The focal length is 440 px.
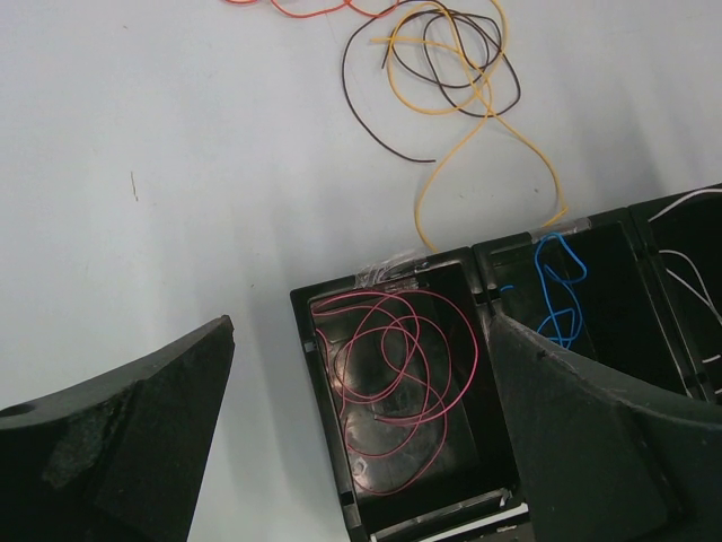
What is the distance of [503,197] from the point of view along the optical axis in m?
0.382

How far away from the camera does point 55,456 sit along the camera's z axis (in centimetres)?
6.4

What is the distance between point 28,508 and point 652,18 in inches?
23.03

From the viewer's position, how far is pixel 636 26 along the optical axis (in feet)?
1.432

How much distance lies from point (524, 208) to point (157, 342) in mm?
317

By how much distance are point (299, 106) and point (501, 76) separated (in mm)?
189

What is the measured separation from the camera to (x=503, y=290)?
362 mm

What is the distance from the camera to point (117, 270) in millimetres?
333

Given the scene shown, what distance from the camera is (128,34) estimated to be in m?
0.371

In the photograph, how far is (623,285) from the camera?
12.38 inches

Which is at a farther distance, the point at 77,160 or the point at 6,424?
the point at 77,160

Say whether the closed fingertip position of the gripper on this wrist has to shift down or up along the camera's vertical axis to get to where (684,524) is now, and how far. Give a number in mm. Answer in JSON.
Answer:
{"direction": "down", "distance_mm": 19}

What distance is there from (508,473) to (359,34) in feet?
1.248

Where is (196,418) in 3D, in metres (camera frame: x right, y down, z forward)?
(-0.045, 0.038, 0.117)

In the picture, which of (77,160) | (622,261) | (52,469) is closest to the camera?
(52,469)

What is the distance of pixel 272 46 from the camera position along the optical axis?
0.385 metres

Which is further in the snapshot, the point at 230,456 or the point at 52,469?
the point at 230,456

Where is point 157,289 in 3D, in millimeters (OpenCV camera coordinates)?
(-158, 11, 333)

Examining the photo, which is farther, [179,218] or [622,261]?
[179,218]

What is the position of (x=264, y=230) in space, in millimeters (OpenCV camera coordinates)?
(-80, -35, 352)

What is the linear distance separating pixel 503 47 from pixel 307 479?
41.3cm

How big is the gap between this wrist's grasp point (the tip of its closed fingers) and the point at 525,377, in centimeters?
5.6

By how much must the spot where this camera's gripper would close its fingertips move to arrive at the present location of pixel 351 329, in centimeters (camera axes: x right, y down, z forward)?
(-0.8, 2.4, 18.8)

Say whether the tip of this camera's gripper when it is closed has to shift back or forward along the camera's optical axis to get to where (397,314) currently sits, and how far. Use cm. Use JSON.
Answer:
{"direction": "forward", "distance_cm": 19.5}

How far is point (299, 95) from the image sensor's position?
0.379 m

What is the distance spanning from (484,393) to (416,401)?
62 millimetres

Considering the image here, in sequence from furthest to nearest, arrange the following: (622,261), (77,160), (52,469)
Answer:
(77,160), (622,261), (52,469)
